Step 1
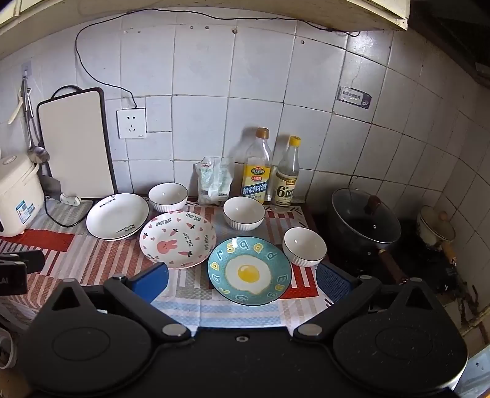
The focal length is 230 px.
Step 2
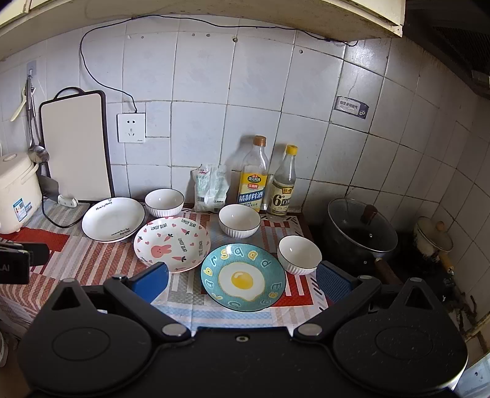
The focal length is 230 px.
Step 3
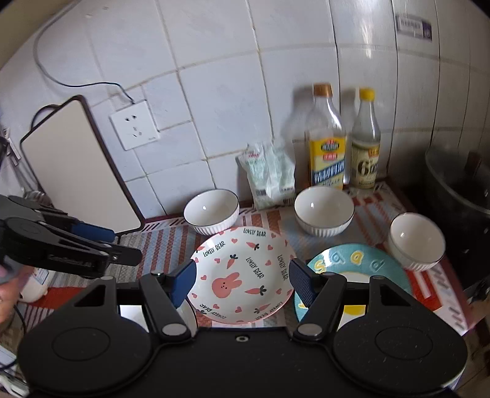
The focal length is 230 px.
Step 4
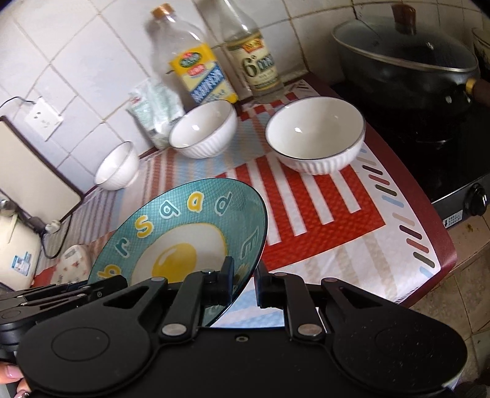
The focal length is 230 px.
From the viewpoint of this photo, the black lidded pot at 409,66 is 0.18 metres away.
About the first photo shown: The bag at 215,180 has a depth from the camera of 0.69 metres.
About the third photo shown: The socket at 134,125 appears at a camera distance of 0.41 metres.
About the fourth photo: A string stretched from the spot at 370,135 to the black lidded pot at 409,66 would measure 0.12 metres.
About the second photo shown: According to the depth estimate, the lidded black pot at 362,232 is 0.59 metres from the camera.
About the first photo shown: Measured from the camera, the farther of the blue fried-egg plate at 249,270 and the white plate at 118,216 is the white plate.
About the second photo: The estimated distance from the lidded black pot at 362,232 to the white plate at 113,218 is 0.74 metres.
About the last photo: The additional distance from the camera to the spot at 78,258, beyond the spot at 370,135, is 0.09 metres.
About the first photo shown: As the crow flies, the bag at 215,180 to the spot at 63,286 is 0.63 metres.
